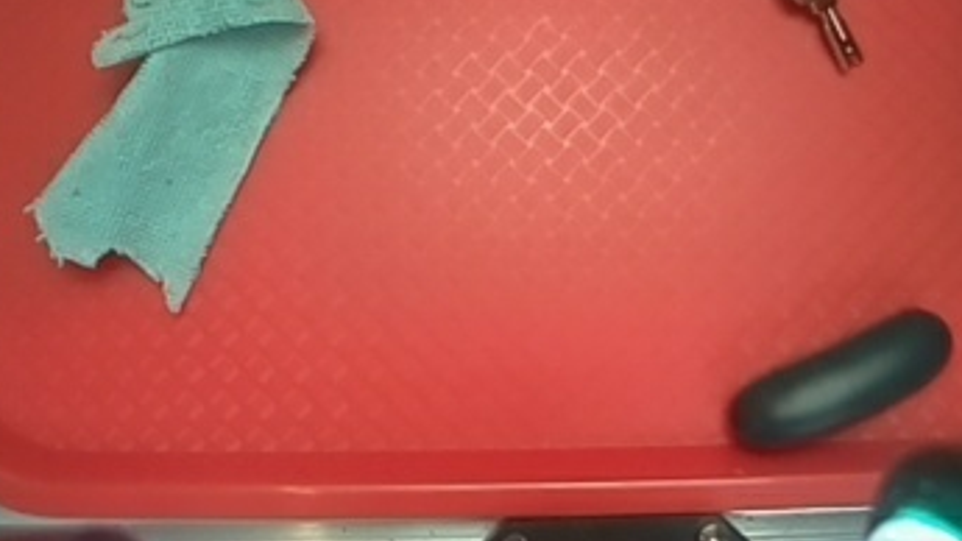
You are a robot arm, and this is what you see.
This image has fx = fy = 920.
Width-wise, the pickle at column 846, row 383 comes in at 2.5 centimeters.
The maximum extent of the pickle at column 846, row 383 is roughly 7.6 centimeters.
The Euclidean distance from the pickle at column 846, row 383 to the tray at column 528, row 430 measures 10.1 centimeters.
